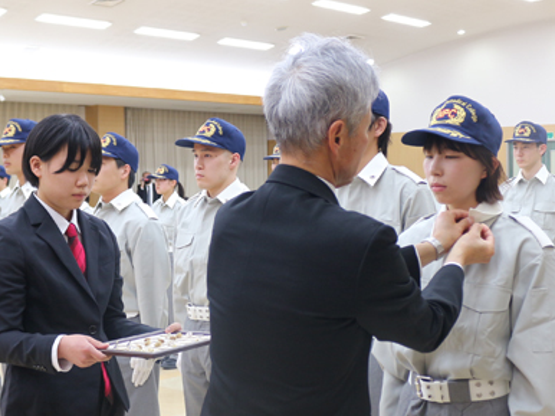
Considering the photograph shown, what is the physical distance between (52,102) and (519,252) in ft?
64.0

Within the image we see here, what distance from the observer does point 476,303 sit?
1.92 meters

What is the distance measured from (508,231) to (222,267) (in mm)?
841

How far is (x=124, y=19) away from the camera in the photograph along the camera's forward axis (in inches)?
613

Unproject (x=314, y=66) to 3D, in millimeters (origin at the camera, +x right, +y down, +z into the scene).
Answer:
(75, -278, 1525)

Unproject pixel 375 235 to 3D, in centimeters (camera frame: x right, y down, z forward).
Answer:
(19, 5, 142)

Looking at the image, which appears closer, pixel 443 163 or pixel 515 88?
pixel 443 163

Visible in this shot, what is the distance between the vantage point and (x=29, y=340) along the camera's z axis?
2.02m

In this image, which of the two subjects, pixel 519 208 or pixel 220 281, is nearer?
pixel 220 281

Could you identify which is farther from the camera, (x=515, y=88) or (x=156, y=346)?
(x=515, y=88)

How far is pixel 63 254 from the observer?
86.3 inches

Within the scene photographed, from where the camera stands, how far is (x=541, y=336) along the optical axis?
6.15 feet

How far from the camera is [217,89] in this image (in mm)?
21370

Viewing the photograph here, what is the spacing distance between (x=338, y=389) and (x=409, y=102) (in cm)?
1947

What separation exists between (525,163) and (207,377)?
361 cm

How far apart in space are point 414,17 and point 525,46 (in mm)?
2966

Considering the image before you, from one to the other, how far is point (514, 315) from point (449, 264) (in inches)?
14.7

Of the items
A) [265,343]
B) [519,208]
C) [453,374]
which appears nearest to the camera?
[265,343]

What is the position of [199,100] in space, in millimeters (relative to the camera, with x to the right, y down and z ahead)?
(-1997, -2772, 20176)

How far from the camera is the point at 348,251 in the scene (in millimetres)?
1417

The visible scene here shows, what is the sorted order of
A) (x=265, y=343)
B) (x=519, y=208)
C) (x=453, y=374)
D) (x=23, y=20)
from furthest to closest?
1. (x=23, y=20)
2. (x=519, y=208)
3. (x=453, y=374)
4. (x=265, y=343)

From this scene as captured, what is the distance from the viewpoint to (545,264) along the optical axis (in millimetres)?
1922

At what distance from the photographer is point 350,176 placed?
1613 mm
